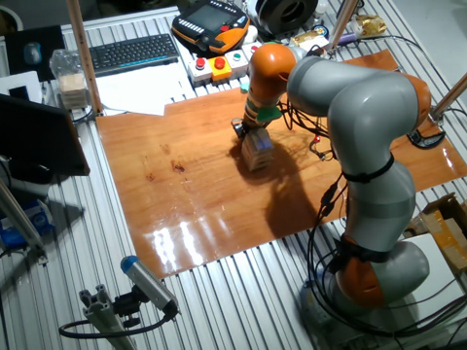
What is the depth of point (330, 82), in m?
0.967
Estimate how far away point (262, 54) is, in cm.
113.8
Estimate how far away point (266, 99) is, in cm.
124.8
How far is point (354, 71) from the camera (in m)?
0.957
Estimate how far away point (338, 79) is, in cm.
96.2
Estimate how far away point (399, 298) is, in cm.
96.2
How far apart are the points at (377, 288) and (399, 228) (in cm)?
13.8
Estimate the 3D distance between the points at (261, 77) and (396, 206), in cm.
48.3
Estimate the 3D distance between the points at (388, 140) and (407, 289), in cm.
34.4
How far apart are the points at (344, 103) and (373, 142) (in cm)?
9.1
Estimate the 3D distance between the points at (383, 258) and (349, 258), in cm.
7.0
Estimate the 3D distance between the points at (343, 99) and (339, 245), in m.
0.343
